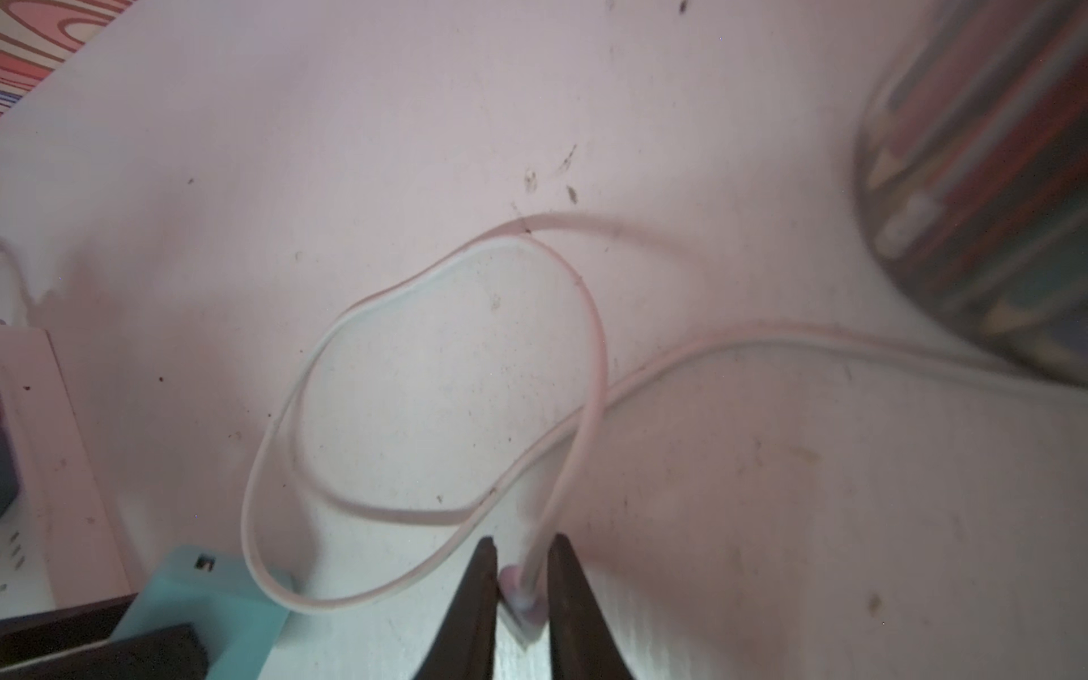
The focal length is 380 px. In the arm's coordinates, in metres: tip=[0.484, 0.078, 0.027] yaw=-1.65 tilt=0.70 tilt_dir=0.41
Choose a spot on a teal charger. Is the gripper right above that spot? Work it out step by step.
Teal charger: at (202, 589)
Going straight down, the gripper lands at: (540, 544)
Offset right in the image ≈ -0.109 m
Offset up in the image ≈ -0.022 m
Image right, in the arm's axes = (cos(yaw), sin(yaw)) = (cos(-1.65), sin(-1.65)) = (-0.079, -0.997)
Image up, in the arm's axes = (-sin(yaw), cos(yaw)) = (0.997, -0.079)
Move = offset right · image right + offset up · image up = -0.109 · (-0.079, -0.997) + (-0.022) · (0.997, -0.079) = (-0.013, 0.110) m
New position = tip + move = (0.484, 0.078) + (-0.013, 0.110) = (0.471, 0.188) m
Distance to move = √((-0.013)² + 0.110²) = 0.111 m
Lined up (within 0.02 m)? 0.111 ≥ 0.02, so no
